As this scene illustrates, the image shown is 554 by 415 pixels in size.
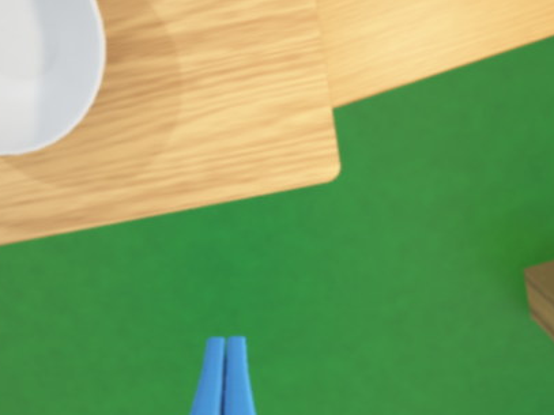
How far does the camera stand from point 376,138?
4.564 ft

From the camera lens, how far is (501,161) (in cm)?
143.3

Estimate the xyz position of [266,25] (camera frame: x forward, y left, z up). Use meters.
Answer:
(0.440, 0.010, 0.168)

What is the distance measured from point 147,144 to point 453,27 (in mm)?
312

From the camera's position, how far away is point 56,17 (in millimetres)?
424

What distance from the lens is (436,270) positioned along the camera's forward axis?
5.083 feet

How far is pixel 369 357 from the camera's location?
1.655 m

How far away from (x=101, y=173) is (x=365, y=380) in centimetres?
145.0

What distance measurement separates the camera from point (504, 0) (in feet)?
1.459

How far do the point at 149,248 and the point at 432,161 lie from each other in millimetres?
894

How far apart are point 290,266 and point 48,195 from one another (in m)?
1.090

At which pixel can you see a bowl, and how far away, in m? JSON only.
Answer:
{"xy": [3, 45], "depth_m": 0.431}

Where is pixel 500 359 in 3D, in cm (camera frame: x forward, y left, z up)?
(168.2, -77.0, -52.6)

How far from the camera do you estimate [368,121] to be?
1.374 metres

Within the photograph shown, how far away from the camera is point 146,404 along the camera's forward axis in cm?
168.4
